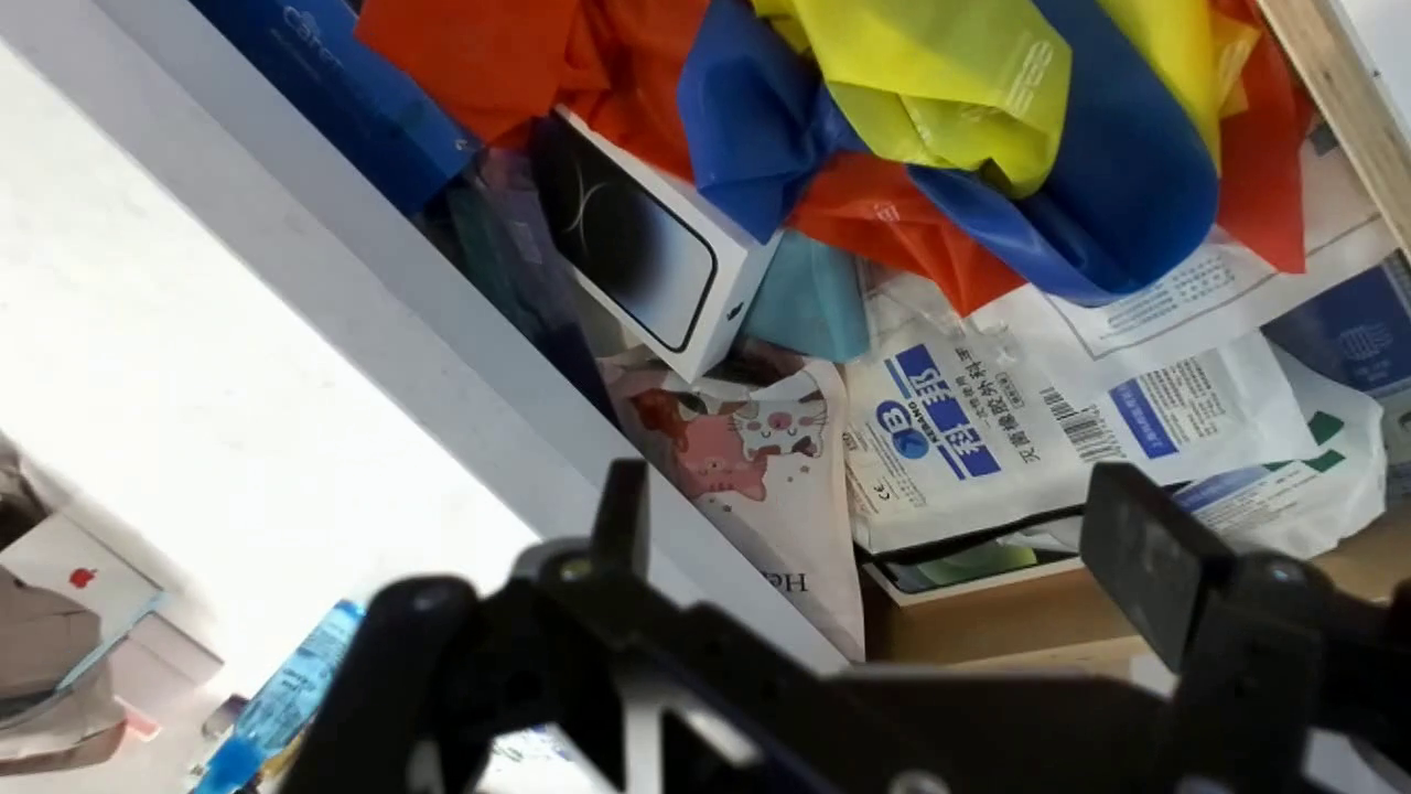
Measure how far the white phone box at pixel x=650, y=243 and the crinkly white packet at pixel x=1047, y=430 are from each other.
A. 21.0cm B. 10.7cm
A
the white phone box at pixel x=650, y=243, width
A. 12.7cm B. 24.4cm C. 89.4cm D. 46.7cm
A
